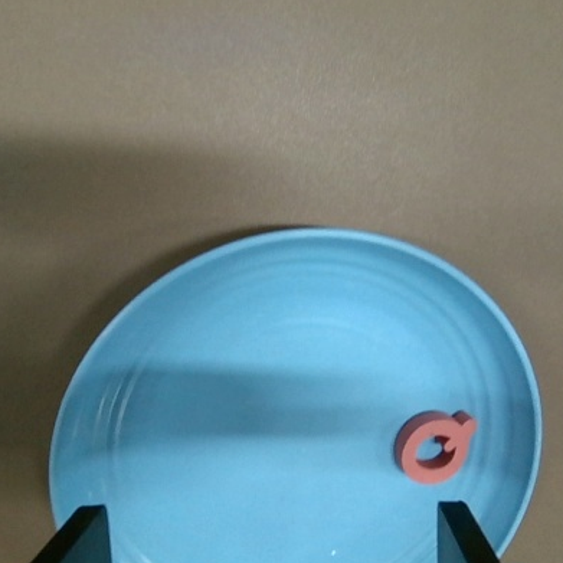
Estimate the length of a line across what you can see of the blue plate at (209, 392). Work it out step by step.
Physical size ≈ 19.4 cm
Opposite edges: (52, 439), (542, 439)
Apparent size = 542 - 52 = 490 px
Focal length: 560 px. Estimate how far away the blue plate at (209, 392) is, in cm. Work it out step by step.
Distance from the camera = focal length * physical size / apparent size = 560 * 19.4 / 490 = 22.2 cm
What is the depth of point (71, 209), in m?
0.203
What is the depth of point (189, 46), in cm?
19.7
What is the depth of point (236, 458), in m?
0.237
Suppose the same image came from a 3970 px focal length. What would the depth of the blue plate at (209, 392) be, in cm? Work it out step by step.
Distance from the camera = focal length * physical size / apparent size = 3970 * 19.4 / 490 = 157.2 cm
